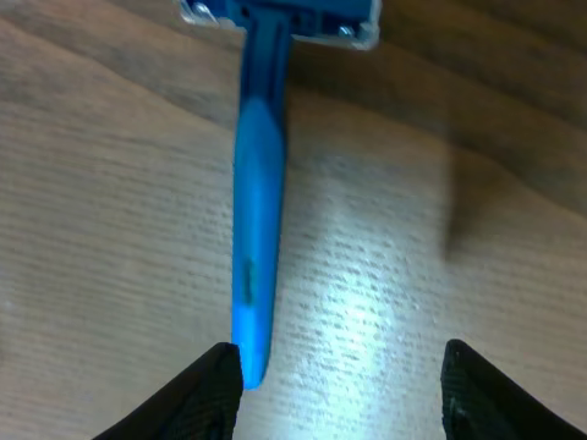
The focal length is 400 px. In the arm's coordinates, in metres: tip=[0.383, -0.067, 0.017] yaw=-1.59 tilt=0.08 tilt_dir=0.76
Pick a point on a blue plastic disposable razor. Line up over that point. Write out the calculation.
Blue plastic disposable razor: pixel (334, 22)
Where the gripper would land: (332, 298)
Gap right in the image ≈ 0.001 m
Gap up in the image ≈ 0.074 m
Image right, in the arm's axes = (cos(yaw), sin(yaw)) = (cos(-1.59), sin(-1.59)) = (-0.019, -1.000)
Image up, in the arm's axes = (-sin(yaw), cos(yaw)) = (1.000, -0.019)
Move = gap right · image right + gap up · image up = 0.001 · (-0.019, -1.000) + 0.074 · (1.000, -0.019) = (0.074, -0.002) m
New position = tip + move = (0.383, -0.067) + (0.074, -0.002) = (0.457, -0.069) m
Distance to move = √(0.074² + (-0.002)²) = 0.074 m
Already lined up (within 0.02 m)? 0.074 ≥ 0.02, so no
